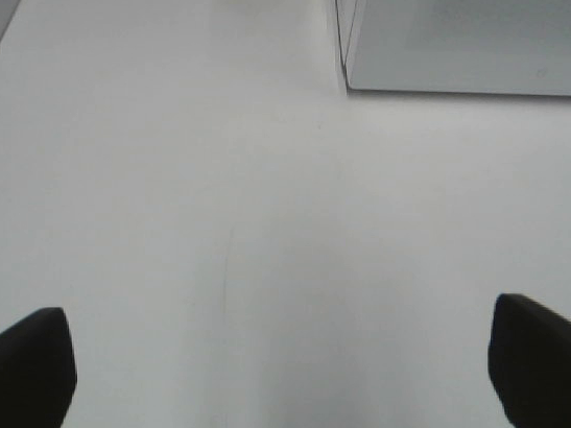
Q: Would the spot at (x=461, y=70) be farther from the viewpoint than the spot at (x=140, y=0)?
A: No
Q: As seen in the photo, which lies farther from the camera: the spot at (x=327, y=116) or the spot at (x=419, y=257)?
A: The spot at (x=327, y=116) is farther.
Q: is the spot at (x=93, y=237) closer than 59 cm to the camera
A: Yes
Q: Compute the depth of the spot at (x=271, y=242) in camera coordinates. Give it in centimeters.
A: The depth is 41.4 cm.
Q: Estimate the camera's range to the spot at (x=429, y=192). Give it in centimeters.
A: The spot at (x=429, y=192) sits about 44.9 cm away.
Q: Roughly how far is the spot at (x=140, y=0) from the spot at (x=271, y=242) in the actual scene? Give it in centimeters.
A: Close to 35.0 cm.
